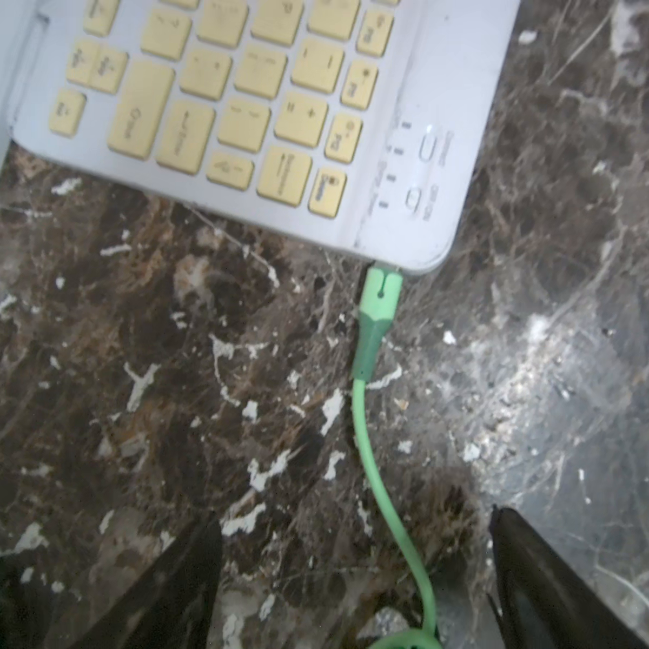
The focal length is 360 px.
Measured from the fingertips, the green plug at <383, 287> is 0.062 metres away.
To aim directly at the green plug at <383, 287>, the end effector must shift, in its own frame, up.
